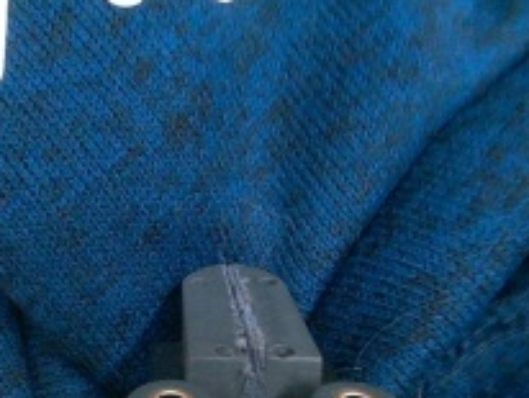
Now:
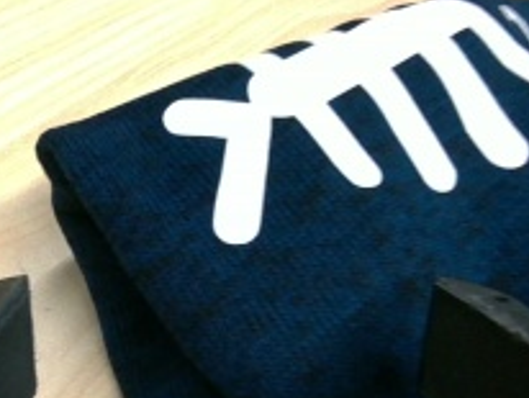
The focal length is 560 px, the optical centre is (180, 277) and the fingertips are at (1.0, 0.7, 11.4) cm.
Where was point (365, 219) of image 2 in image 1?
[127, 46]
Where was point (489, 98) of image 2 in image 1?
out of view
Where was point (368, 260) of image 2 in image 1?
[132, 97]
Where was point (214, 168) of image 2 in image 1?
out of view
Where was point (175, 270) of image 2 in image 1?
out of view
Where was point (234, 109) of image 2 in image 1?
out of view
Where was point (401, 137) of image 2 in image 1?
out of view
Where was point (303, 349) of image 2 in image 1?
[60, 210]
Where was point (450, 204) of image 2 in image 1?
[233, 15]
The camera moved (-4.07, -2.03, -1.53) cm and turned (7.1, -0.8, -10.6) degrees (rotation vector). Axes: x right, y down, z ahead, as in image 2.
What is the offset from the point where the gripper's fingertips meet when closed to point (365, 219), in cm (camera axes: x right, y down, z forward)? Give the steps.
In image 1: (127, 46)
Lens distortion: small
Corrected for the turn = (127, 46) rotated by (-7.1, 0.8, 10.6) degrees = (172, 119)
Shift in x = 172 - 365 = -193 px
Pixels from centre = 172 - 180 = -8 px
Depth = (focal length * move right - pixels from centre * move ahead) / shift = (560 * (-4.07) - (-8) * (-1.53)) / (-193) = (-2279.2 - 12.24) / (-193) = -2291.44 / (-193) = 11.9 cm
Right of the camera = (x - centre x) * depth / focal length = (365 - 180) * 11.9 / 560 = 3.9 cm
Down from the camera = (y - centre y) * depth / focal length = (219 - 277) * 11.9 / 560 = -1.2 cm
Offset = (right, down, depth) - fingertips = (3.9, -1.2, 11.9) - (1.0, 0.7, 11.4) = (2.9, -1.9, 0.5) cm
Between the fingers? maybe
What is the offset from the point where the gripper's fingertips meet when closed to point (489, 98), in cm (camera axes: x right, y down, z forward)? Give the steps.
In image 1: out of view, so can't triangulate
Estimated depth ~ 14.1 cm
Right of the camera ~ 7.9 cm
Down from the camera ~ -4.6 cm
Offset = (right, down, depth) - fingertips = (7.9, -4.6, 14.1) - (1.0, 0.7, 11.4) = (6.9, -5.3, 2.7) cm
Between the fingers? no
